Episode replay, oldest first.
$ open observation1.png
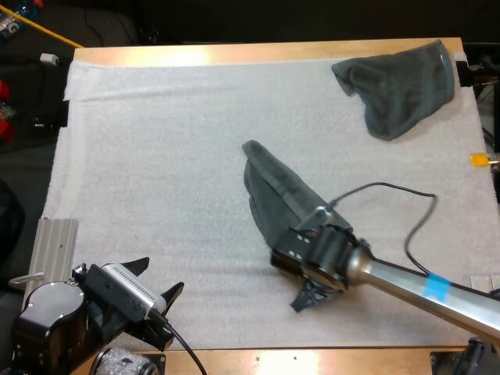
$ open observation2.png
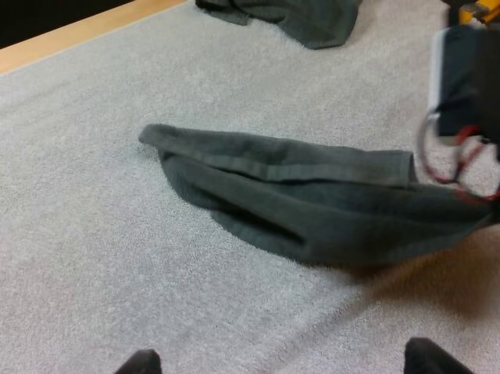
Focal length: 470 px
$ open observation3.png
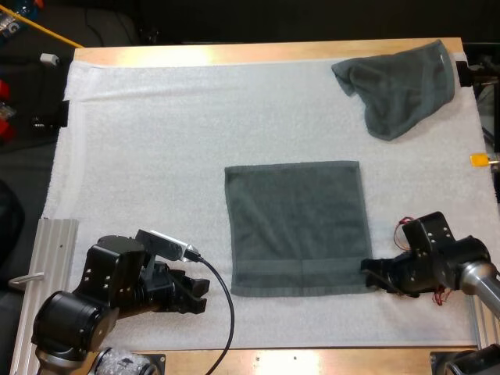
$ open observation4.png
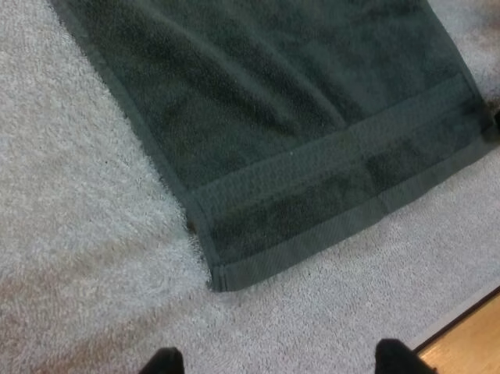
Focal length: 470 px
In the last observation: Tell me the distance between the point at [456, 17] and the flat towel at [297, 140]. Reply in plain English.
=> As the crow flies, the point at [456, 17] to the flat towel at [297, 140] is 21.0 centimetres.
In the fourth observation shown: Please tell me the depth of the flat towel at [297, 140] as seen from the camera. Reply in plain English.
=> The picture puts the flat towel at [297, 140] at a depth of 32.0 centimetres.
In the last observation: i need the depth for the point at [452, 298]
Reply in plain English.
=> Seen from the camera, the point at [452, 298] lies at a depth of 36.6 centimetres.
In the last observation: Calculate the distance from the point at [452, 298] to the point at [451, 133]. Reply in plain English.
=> Going straight from the point at [452, 298] to the point at [451, 133] covers 12.9 centimetres.
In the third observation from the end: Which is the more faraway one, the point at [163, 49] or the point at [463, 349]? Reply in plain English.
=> Between the point at [163, 49] and the point at [463, 349], the one lying at greater depth is the point at [163, 49].
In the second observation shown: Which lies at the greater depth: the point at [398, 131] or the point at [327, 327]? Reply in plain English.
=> Of the point at [398, 131] and the point at [327, 327], the more remote from the camera is the point at [398, 131].
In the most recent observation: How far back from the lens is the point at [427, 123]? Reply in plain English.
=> Looking through the camera, the point at [427, 123] is about 37.1 centimetres away.
